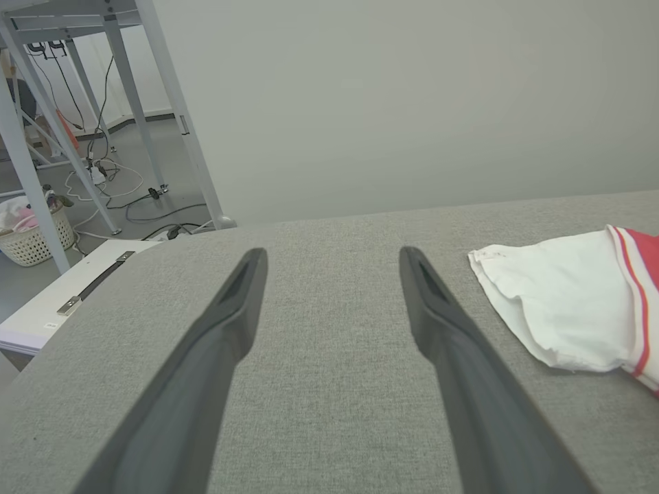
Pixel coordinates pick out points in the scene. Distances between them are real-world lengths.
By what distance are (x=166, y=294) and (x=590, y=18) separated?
0.659m

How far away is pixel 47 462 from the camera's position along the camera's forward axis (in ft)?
0.679

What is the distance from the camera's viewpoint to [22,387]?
0.880 feet

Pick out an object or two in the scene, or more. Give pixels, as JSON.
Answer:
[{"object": "floor beneath white metal-framed tables", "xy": [88, 203]}]

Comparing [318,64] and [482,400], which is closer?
[482,400]

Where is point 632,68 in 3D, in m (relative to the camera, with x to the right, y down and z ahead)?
(0.454, -0.267, 0.484)

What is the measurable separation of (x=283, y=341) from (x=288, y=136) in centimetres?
43.4

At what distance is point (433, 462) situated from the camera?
18.1 cm

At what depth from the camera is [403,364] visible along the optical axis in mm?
229

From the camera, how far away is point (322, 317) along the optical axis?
0.273 m

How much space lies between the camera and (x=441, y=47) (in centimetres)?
49.2

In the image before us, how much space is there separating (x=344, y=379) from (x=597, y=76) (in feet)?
1.943

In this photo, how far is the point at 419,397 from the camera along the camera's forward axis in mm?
210

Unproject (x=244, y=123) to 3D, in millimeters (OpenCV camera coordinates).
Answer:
(-152, -222, 586)

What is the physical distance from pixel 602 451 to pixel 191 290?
0.326m

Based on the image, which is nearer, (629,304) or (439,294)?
(439,294)

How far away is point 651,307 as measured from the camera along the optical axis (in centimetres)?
22.3

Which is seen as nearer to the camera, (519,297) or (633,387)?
(633,387)
